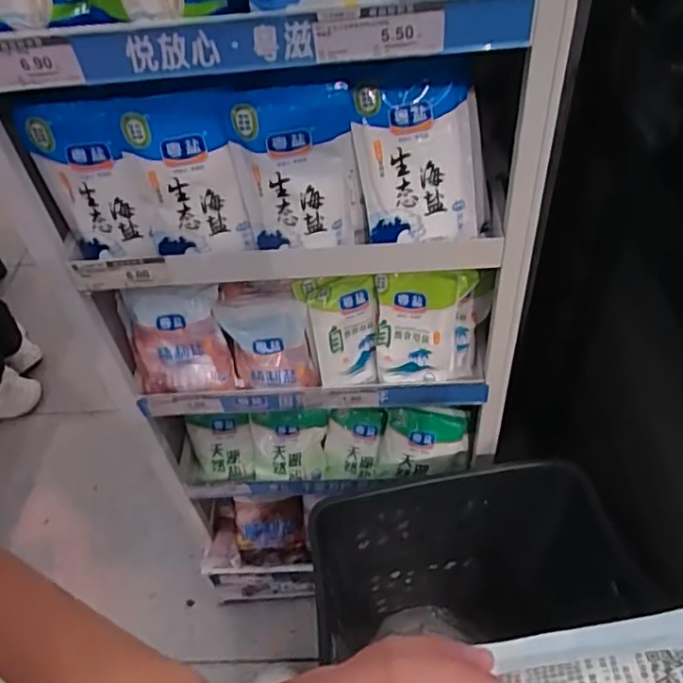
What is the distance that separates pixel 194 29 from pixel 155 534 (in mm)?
1137

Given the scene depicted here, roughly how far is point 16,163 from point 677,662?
2.098 feet

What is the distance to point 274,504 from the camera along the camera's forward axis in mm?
1114

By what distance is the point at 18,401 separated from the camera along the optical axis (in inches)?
61.58

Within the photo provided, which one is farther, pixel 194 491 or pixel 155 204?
pixel 194 491

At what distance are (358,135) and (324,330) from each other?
256 millimetres

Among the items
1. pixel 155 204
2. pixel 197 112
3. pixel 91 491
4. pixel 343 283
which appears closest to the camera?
pixel 197 112

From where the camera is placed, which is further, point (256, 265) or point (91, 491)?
point (91, 491)

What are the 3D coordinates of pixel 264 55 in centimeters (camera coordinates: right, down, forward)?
(-6.2, -23.1, 51.5)

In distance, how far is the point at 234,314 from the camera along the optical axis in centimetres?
80.2

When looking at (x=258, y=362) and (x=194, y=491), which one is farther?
(x=194, y=491)

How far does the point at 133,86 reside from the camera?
539mm

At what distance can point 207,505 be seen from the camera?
3.949 ft

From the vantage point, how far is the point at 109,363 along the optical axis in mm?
1641

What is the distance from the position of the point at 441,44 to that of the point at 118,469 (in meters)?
1.196

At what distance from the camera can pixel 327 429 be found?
1005mm

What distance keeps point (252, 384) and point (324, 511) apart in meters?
0.197

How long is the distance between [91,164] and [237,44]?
19.3 centimetres

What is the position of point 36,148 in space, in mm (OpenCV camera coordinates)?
(-287, -181, 599)

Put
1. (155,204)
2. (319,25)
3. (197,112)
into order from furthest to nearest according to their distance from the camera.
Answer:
1. (155,204)
2. (197,112)
3. (319,25)

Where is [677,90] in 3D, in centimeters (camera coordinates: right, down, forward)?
(36.6, -27.3, 69.2)

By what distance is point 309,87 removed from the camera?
56.3 centimetres

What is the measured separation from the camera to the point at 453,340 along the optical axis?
0.810m
